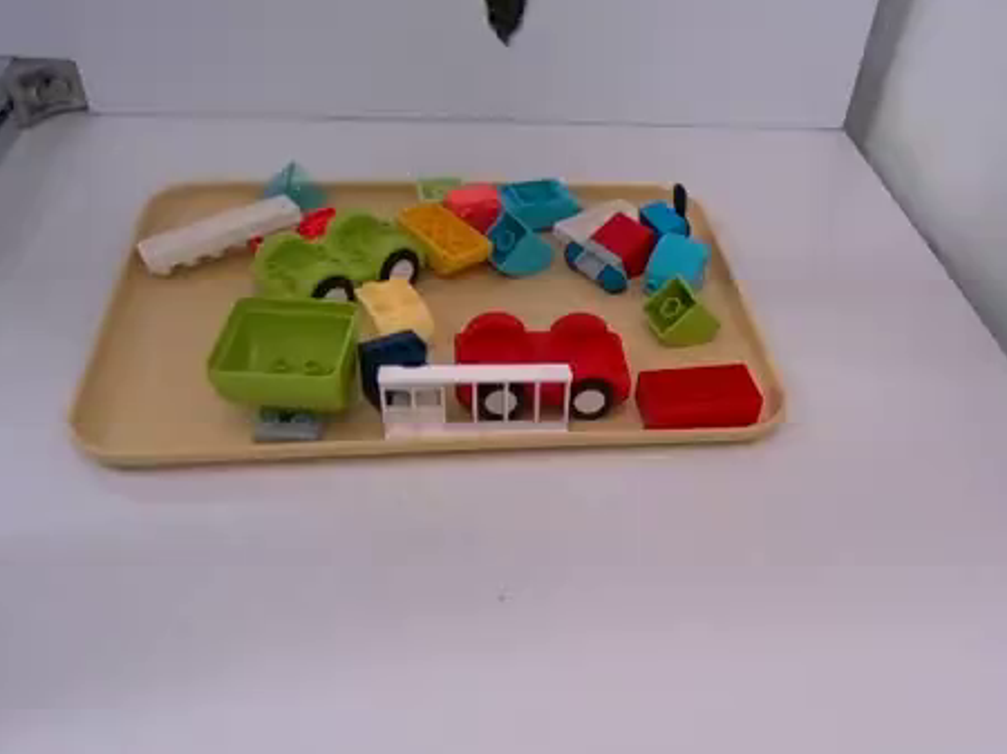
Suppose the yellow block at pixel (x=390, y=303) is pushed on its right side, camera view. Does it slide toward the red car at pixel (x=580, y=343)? No
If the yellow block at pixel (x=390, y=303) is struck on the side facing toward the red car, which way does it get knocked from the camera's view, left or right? Left
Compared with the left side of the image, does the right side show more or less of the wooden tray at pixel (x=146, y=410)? Less
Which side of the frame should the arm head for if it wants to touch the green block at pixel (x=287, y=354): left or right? Left
